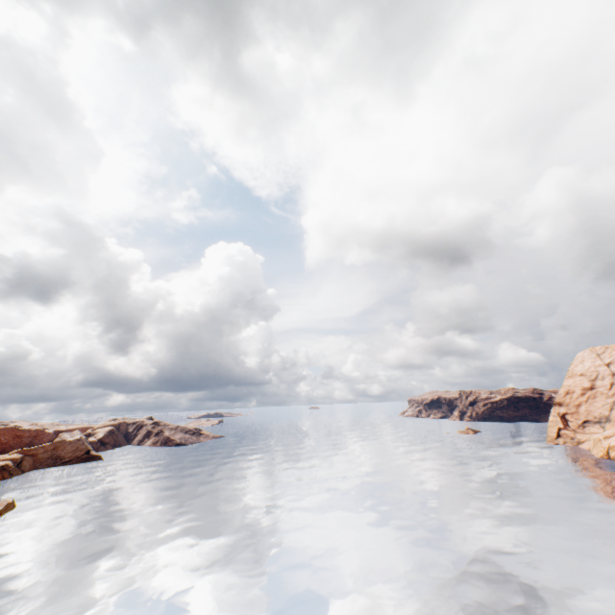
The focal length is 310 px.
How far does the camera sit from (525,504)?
1781 inches

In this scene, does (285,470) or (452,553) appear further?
(285,470)

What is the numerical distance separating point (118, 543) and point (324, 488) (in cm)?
3302

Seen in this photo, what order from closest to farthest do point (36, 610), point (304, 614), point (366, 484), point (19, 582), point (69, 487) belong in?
point (304, 614) → point (36, 610) → point (19, 582) → point (366, 484) → point (69, 487)

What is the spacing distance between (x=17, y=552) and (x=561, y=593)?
5894cm

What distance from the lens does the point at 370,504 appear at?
48.2 metres

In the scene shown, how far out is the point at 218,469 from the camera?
77188 millimetres

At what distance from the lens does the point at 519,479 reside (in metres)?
57.2

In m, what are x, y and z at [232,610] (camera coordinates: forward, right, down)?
(25.78, -6.32, 25.42)

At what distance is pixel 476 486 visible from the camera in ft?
179

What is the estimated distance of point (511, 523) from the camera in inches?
1555

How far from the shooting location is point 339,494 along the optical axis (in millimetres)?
53875

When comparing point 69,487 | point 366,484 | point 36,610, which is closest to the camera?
point 36,610

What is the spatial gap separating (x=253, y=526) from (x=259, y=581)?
13662 millimetres

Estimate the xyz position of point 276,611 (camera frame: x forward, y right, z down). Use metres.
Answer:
(25.39, -2.58, 25.11)

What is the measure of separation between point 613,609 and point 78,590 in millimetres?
46319

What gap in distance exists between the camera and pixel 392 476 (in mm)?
63719

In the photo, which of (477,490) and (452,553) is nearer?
(452,553)

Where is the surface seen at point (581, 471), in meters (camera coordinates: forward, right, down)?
(60.62, 54.09, 32.30)

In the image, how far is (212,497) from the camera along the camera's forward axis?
55.7 m

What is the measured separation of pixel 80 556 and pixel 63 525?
46.6 ft

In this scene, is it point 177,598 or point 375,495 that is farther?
point 375,495

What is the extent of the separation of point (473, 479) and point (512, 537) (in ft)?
82.8
